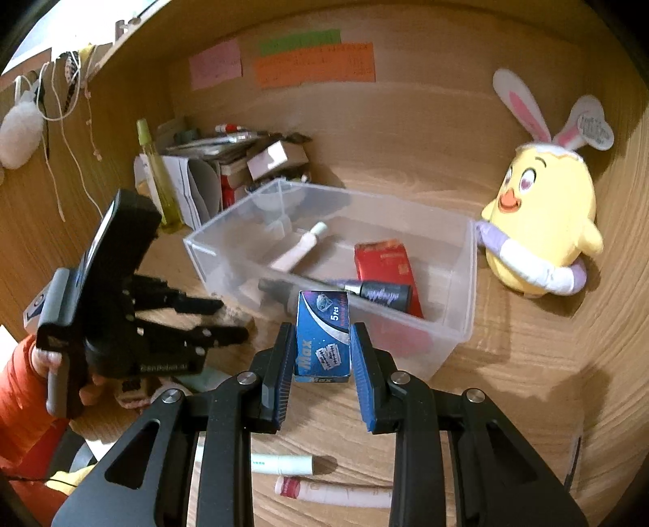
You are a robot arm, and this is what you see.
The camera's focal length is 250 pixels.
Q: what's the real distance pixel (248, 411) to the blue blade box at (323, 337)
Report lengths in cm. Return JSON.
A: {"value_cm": 6.0}
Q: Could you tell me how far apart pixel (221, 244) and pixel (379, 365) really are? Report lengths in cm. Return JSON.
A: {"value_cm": 23.3}
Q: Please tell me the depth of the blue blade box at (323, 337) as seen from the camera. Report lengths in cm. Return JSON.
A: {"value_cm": 12.0}
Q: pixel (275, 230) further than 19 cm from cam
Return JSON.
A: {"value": true}
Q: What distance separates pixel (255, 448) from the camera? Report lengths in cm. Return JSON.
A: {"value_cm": 14.6}
